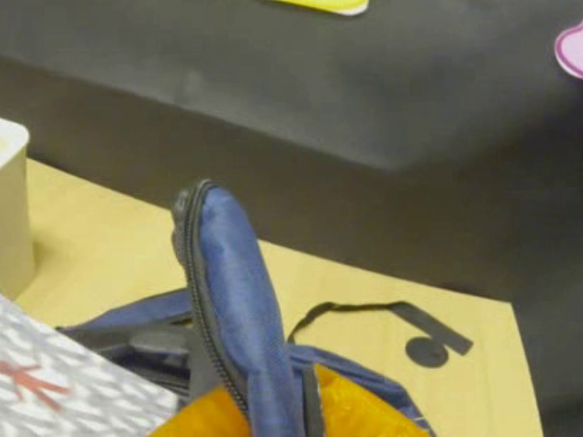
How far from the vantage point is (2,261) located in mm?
393

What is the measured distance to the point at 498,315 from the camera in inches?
22.30

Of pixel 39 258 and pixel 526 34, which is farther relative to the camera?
pixel 39 258

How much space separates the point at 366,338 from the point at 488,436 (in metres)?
0.187

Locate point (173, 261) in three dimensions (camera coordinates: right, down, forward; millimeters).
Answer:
(-144, 60, 558)

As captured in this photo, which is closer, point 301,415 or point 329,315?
point 301,415

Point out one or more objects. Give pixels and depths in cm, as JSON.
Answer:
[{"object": "schoolbag", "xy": [237, 324], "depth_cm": 13.0}]

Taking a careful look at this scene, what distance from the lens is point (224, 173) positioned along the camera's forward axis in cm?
58.8

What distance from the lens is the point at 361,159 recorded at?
52.1 cm

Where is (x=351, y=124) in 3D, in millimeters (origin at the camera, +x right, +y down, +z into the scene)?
(67, -120, 508)

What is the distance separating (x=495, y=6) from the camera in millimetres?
399

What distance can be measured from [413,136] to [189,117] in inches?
10.80

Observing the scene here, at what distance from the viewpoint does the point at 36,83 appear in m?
0.619

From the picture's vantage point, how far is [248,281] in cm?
13.9

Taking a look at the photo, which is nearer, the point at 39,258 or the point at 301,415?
the point at 301,415

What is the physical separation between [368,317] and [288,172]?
217mm

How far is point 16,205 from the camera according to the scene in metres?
0.396

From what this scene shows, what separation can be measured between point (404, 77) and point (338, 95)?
78 mm
